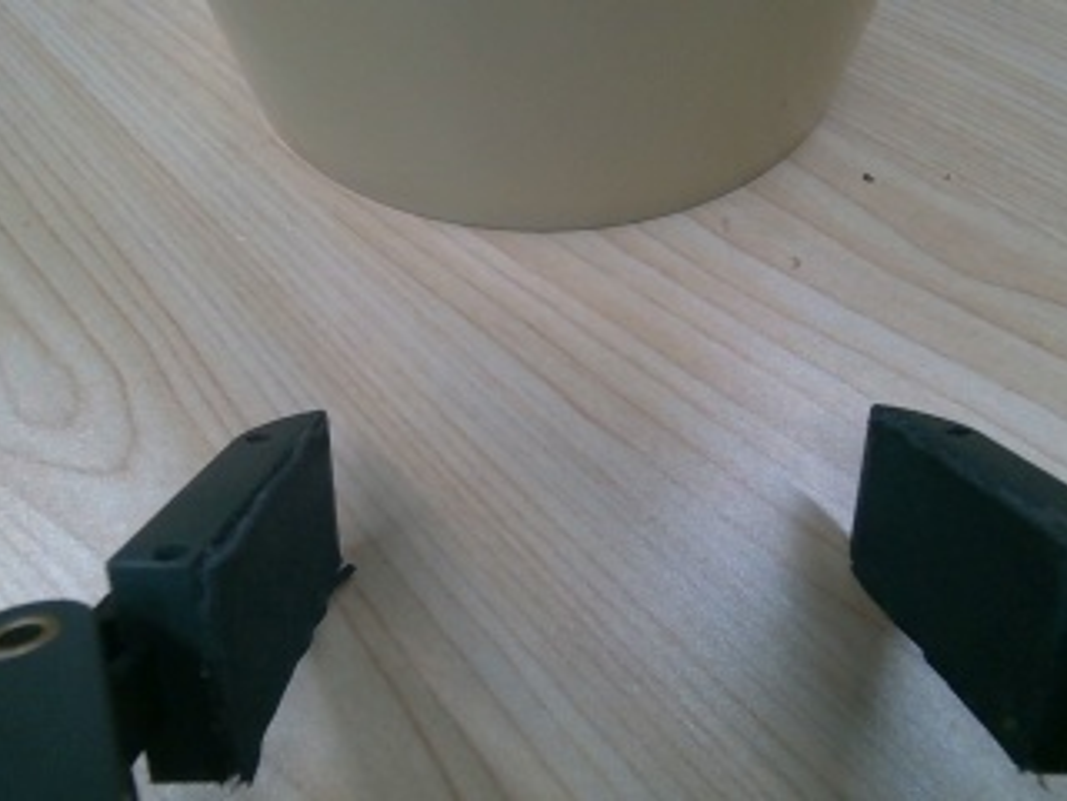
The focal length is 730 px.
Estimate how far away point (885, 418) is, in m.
0.08
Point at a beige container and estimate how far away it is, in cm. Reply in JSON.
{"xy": [541, 115], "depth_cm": 11.0}
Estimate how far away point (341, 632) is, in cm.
9.9
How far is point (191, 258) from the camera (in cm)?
13.1
